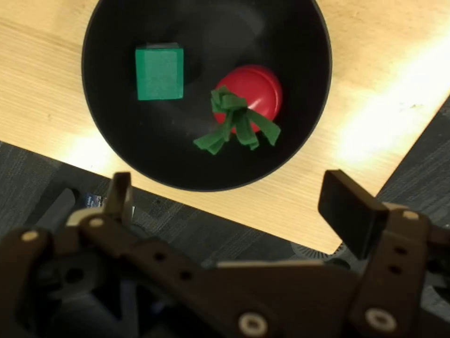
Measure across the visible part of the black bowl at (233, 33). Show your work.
Actual size ≈ 17.0 cm
Edges: (86, 95), (326, 95)
Size in the image = 326 - 86 = 240 px
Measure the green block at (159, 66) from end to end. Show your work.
Actual size ≈ 4.2 cm
Edges: (158, 44), (161, 99)
Size in the image = sqrt((161 - 158)^2 + (99 - 44)^2) = 55 px
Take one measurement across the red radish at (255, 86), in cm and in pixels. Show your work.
Actual size ≈ 4.5 cm
Edges: (231, 72), (282, 102)
Size in the image = sqrt((282 - 231)^2 + (102 - 72)^2) = 59 px
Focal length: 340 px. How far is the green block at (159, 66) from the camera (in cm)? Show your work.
Distance from the camera = focal length * actual size / size in the image = 340 * 4.2 / 55 = 26.0 cm
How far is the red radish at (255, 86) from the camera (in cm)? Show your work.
Distance from the camera = focal length * actual size / size in the image = 340 * 4.5 / 59 = 25.9 cm
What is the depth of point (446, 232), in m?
0.115
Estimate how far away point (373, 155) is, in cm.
30.9
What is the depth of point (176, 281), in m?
0.080
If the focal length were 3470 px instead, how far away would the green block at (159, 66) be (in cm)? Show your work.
Distance from the camera = focal length * actual size / size in the image = 3470 * 4.2 / 55 = 265.0 cm
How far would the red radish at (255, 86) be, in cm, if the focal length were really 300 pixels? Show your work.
Distance from the camera = focal length * actual size / size in the image = 300 * 4.5 / 59 = 22.9 cm
